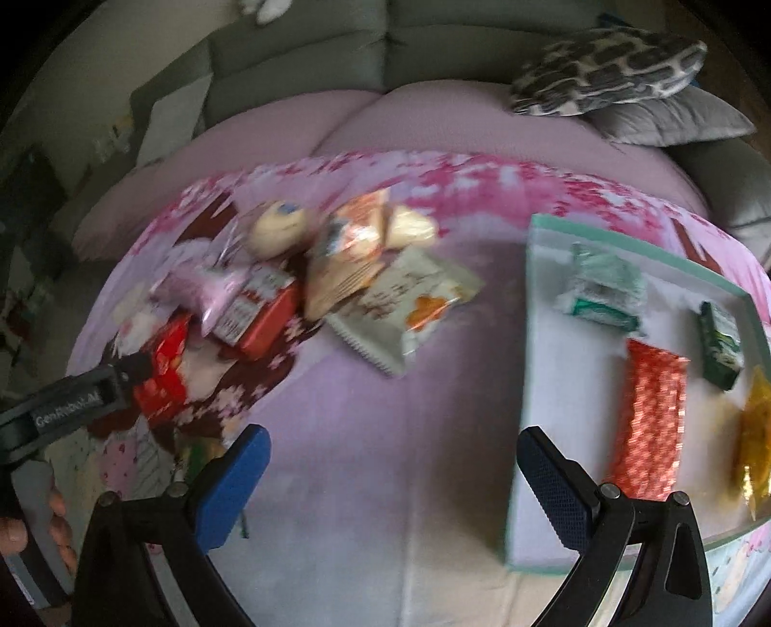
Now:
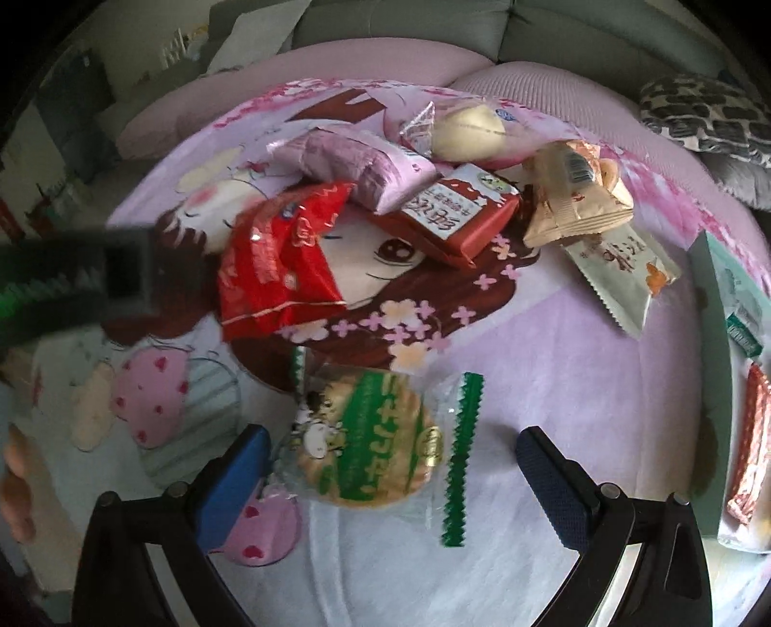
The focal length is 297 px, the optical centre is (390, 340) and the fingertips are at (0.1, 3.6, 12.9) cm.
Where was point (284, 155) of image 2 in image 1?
[161, 293]
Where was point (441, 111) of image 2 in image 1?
[246, 223]
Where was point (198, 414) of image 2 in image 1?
[143, 475]
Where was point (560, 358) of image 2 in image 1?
[324, 408]
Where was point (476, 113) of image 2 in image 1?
[268, 217]
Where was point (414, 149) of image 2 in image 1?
[233, 265]
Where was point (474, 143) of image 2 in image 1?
[273, 242]
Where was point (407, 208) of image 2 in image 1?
[218, 326]
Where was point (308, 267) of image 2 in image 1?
[168, 384]
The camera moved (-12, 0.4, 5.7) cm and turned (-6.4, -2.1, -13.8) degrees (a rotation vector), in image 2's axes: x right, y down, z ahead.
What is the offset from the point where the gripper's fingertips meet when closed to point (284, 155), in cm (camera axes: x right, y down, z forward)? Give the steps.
In image 1: (161, 293)
Lens distortion: too large to triangulate
Depth by eye ≈ 15.7 cm
Right of the camera ≈ -7.0 cm
Down from the camera ≈ -12.1 cm
From the fingertips = (right, down, depth) − fingertips = (-7.0, -12.1, 15.7) − (0.1, 3.6, 12.9) = (-7.1, -15.7, 2.8) cm
Between the fingers? no
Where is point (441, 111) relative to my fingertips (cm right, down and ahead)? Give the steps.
In image 1: (246, 223)
Lens distortion: too large to triangulate
Depth by eye ≈ 15.4 cm
Right of the camera ≈ 3.4 cm
Down from the camera ≈ -15.4 cm
From the fingertips = (right, down, depth) − fingertips = (3.4, -15.4, 15.4) − (0.1, 3.6, 12.9) = (3.3, -19.0, 2.5) cm
Between the fingers? no
